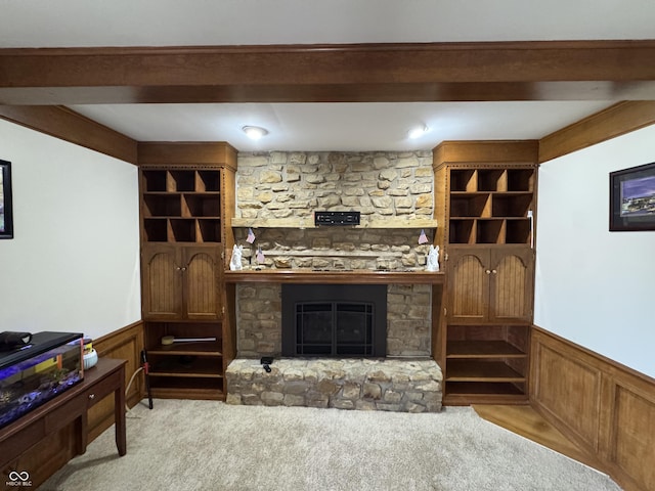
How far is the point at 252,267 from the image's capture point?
3.12 m

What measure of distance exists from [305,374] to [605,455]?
2.37 metres

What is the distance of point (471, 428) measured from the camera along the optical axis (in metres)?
2.48

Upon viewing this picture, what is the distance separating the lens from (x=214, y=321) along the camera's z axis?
115 inches

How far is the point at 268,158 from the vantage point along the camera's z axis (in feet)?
10.2

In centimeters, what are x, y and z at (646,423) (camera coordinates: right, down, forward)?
(201, 113, 176)

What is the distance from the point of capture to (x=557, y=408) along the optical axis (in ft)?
8.13

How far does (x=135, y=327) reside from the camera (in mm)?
2773

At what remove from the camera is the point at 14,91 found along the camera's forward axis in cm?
138

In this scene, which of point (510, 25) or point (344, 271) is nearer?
point (510, 25)

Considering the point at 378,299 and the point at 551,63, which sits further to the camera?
the point at 378,299

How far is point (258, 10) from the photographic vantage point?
3.64ft

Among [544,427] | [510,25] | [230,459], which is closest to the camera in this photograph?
[510,25]

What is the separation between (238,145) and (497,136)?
2538 millimetres

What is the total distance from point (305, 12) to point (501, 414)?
3.46 m

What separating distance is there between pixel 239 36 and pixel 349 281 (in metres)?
2.13

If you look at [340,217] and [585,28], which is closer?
[585,28]

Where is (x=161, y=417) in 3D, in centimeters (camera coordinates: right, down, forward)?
(-155, 160, 259)

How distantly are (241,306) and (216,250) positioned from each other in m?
0.74

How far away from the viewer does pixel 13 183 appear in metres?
1.76

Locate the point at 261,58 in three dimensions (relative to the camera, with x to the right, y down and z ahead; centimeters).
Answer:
(-31, -88, 132)

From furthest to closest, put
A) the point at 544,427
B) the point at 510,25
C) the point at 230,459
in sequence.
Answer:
the point at 544,427, the point at 230,459, the point at 510,25

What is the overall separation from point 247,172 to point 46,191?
1643mm
